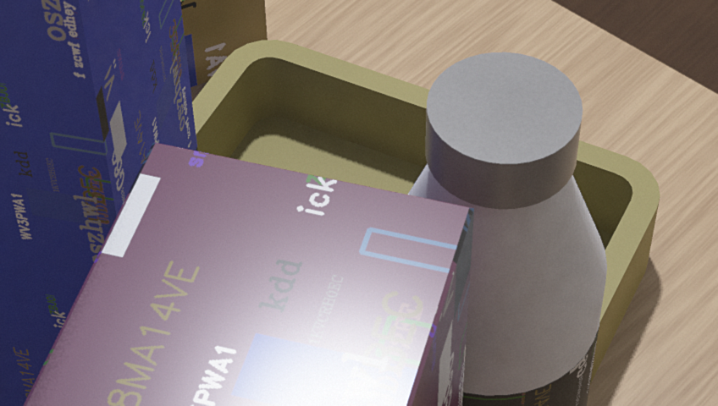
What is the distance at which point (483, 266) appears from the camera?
1.126ft

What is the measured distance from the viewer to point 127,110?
35.9 centimetres

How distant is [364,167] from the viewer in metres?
0.527

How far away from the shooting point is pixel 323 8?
579 mm

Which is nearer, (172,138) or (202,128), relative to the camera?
(172,138)

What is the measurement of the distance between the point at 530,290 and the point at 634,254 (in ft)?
0.431

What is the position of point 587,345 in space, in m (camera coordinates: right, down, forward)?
(0.049, 0.030, 0.369)

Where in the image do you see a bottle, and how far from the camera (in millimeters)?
[520,227], 339 millimeters

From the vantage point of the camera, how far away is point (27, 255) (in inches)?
15.02

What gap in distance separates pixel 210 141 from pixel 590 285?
184 mm

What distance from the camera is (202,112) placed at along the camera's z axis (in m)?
0.507

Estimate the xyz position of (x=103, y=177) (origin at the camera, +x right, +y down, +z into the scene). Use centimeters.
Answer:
(-5.2, -0.5, 35.5)

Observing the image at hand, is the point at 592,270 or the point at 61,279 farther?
the point at 61,279

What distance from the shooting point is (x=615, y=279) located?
46.5 cm

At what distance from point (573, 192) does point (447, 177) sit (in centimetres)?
3.0

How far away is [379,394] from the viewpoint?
0.937ft

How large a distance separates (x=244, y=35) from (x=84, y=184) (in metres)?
0.197

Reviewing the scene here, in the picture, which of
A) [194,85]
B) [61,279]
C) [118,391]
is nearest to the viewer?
[118,391]
